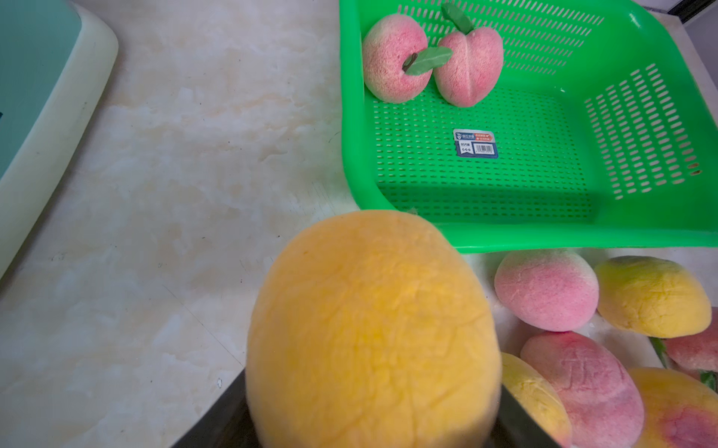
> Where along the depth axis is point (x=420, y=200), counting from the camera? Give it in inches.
approximately 10.3 in
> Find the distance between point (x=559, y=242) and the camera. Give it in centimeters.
approximately 16.5 cm
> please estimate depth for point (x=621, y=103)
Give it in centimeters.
approximately 30.1 cm
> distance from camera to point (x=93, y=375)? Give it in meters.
approximately 0.178 m
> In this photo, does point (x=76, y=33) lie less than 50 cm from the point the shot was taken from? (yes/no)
yes
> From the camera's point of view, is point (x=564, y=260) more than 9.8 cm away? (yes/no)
yes
